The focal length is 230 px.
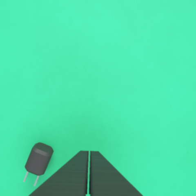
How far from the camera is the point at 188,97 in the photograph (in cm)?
26.9

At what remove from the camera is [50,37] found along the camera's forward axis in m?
0.257

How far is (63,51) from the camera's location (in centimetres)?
25.9

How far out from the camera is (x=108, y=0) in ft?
0.834

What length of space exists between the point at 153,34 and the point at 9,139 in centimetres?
20.3

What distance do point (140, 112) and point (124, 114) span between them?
0.019 m

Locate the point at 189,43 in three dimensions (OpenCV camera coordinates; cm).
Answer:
(10.1, -6.0, 26.2)

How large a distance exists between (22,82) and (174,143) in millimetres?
189

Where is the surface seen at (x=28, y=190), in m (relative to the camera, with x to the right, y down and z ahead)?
(-0.083, 0.112, 0.276)

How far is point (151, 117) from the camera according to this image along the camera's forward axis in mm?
271

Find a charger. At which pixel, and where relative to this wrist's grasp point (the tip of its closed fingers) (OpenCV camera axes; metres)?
(38, 160), offset (-0.058, 0.031, 0.107)

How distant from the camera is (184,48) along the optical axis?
26.2 centimetres

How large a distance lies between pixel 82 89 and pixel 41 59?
5.7cm

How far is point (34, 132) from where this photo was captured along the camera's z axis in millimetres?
268

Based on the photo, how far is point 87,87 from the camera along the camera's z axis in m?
0.264
